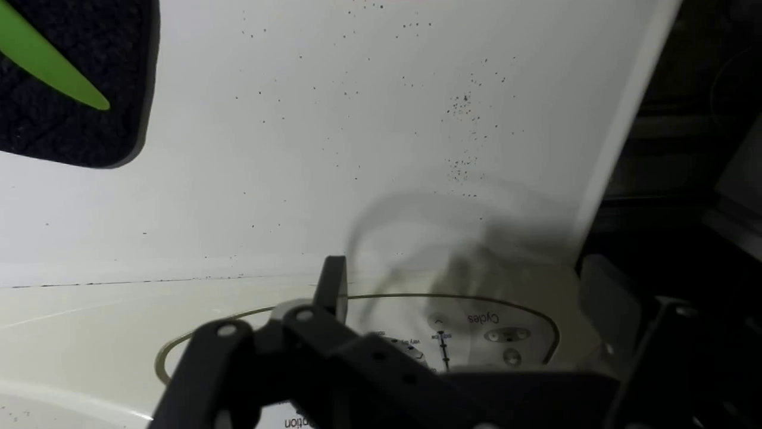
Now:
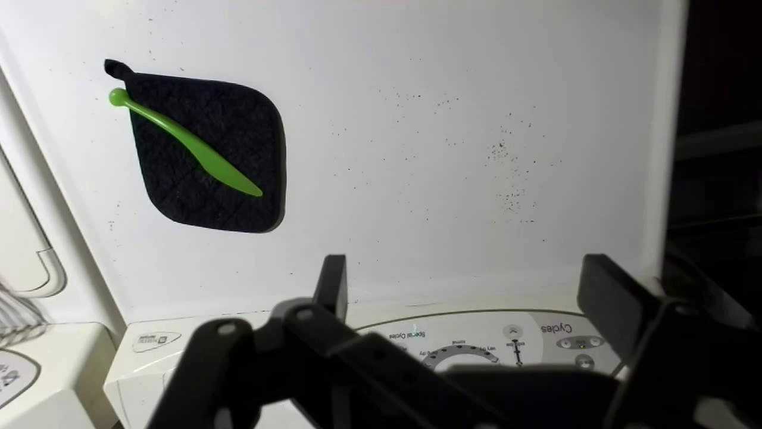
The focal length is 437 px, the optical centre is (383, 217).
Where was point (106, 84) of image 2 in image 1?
out of view
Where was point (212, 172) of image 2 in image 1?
[14, 55]
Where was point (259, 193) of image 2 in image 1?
[105, 105]
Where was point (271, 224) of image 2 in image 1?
[120, 156]
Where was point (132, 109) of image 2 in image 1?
out of view
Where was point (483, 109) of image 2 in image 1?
[456, 47]
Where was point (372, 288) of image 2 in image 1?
[266, 259]
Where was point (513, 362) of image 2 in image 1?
[439, 358]
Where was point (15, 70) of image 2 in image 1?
out of view
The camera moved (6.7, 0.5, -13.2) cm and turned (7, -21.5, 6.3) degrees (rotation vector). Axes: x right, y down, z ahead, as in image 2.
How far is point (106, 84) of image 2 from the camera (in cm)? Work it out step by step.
Match in image 1: out of view, so can't triangulate
Depth ≈ 47.0 cm
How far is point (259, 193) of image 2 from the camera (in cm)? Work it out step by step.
Match in image 1: (105, 105)
Lens distortion: small
Without the rotation = (105, 105) rotated by (-7, 21.5, -6.3) degrees = (295, 190)
Shift in x = 295 − 259 = 36 px
Pixels from centre = 295 − 383 = -88 px
Depth = (focal length × move right − pixels from centre × move ahead) ÷ shift = (437 × 6.7 − (-88) × (-13.2)) ÷ 36 = (2927.9 − 1161.6) ÷ 36 = 1766.3 ÷ 36 = 49.1 cm
